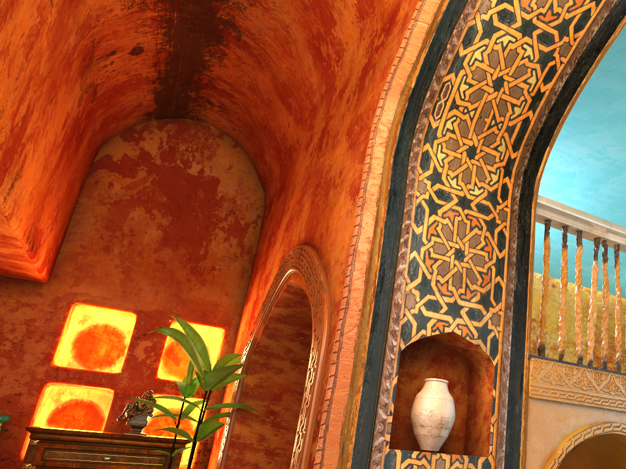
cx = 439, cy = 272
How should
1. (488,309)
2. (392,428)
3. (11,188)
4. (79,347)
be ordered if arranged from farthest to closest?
(79,347) > (11,188) > (488,309) > (392,428)

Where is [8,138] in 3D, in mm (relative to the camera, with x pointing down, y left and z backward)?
(-879, 2841, -3424)

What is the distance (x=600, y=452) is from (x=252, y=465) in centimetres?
334

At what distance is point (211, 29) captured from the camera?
533cm

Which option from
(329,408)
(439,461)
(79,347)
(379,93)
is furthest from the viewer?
(79,347)

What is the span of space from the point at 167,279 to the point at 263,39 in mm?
3038

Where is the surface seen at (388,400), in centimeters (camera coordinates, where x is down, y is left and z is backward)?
(67, 25, -270)

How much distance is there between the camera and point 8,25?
2.96 m

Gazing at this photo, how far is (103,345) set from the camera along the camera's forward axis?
6.50 metres

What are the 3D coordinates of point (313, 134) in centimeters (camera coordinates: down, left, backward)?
(-137, 127, -519)

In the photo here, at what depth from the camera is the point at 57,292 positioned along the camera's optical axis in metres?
5.74

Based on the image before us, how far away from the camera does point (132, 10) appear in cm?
465

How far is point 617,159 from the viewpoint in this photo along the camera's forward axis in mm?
5544

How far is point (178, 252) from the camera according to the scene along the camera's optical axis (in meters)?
6.45

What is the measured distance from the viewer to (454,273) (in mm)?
3095

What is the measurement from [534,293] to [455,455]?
6.58 m

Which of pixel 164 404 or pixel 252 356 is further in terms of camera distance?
pixel 164 404

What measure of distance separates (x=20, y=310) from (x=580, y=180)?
246 inches

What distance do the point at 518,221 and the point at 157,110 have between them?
17.5 ft

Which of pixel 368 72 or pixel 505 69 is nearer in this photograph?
pixel 505 69

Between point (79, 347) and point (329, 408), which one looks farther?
point (79, 347)

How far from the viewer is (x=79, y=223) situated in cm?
600

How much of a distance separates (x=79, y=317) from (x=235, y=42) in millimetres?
3832
